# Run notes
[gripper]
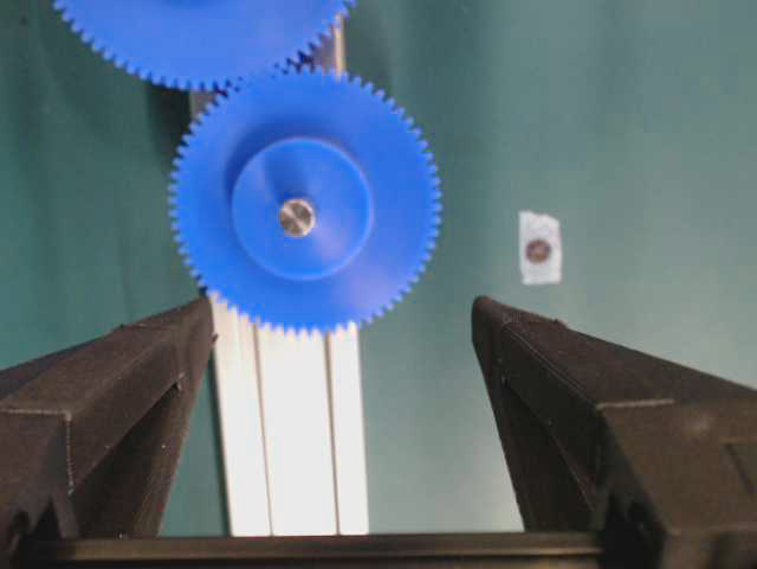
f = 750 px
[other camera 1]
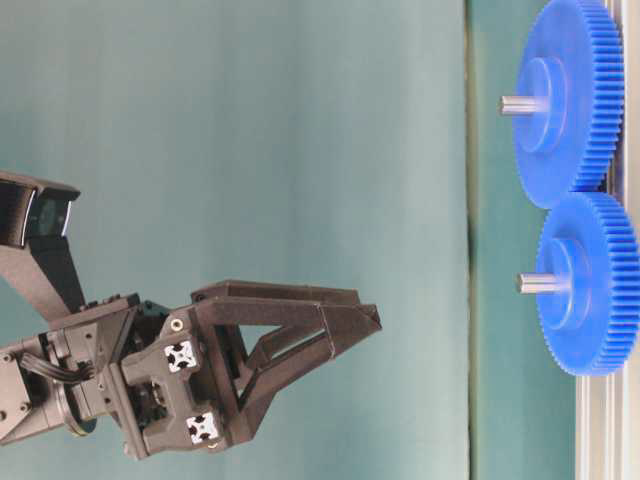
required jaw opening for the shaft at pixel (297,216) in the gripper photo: 0.012 metres
